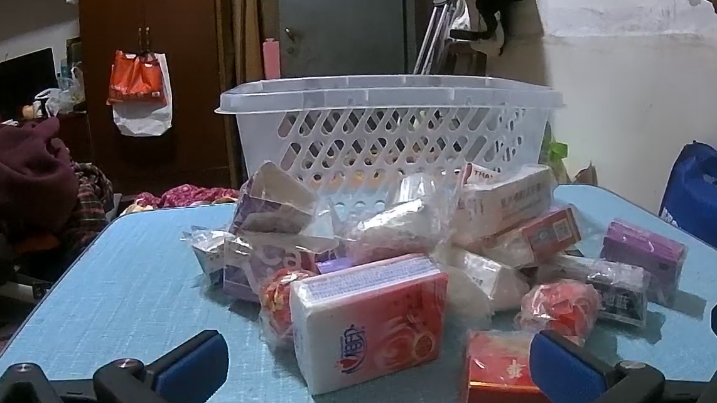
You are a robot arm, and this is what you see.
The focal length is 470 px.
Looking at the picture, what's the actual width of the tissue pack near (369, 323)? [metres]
About 0.076 metres.
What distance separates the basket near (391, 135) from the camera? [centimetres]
About 35.9 centimetres.
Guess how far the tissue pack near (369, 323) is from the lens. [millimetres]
About 214 millimetres.
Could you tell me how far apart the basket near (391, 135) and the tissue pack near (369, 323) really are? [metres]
About 0.187 metres.
